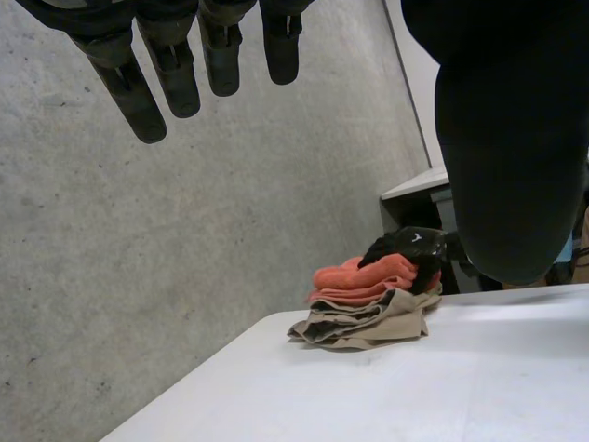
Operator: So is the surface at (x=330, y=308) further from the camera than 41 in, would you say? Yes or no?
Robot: No
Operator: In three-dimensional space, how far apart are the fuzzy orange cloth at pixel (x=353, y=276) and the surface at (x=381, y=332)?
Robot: 4.5 in
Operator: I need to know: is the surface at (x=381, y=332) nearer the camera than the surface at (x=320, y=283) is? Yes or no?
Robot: Yes
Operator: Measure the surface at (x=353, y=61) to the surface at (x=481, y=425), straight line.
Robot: 71.4 in
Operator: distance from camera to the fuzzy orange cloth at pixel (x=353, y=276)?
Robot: 25.8 in
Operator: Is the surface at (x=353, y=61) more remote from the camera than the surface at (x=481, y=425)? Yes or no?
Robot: Yes
